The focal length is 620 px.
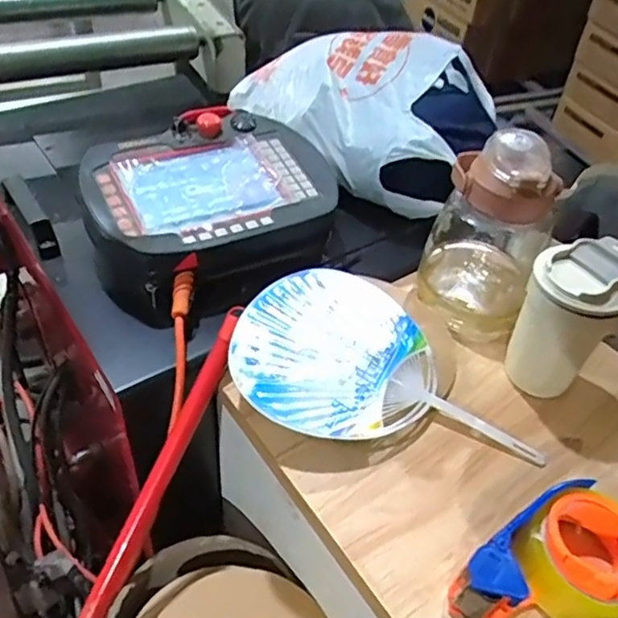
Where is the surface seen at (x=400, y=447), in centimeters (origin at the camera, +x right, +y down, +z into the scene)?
(8.6, 13.0, 57.7)

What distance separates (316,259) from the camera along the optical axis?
739 mm

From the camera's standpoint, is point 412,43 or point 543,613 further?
point 412,43

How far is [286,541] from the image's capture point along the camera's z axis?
2.249 ft

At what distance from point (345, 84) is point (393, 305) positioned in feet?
1.054

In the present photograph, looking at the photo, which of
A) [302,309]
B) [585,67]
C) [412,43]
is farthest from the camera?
[585,67]

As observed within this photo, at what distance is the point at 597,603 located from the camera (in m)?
0.450

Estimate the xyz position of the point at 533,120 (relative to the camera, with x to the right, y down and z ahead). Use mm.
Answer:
(747, -627, 2044)

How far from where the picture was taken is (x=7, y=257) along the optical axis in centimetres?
86.9

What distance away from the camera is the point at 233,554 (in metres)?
0.694

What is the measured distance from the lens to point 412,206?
75.8 centimetres

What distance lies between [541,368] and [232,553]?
15.44 inches

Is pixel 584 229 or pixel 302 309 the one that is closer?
pixel 302 309

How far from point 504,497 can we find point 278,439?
0.212m

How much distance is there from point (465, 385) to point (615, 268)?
0.182m

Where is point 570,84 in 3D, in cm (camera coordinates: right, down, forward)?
(80.8, -69.3, 190.3)

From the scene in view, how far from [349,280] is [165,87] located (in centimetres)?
60.1

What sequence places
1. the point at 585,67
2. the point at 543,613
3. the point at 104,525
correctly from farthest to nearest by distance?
the point at 585,67, the point at 104,525, the point at 543,613

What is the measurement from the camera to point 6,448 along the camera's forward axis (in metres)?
0.908

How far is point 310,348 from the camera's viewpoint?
611 mm

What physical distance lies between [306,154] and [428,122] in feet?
0.504

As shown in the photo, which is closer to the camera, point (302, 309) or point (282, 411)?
point (282, 411)

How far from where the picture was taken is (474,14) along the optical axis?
1921 mm
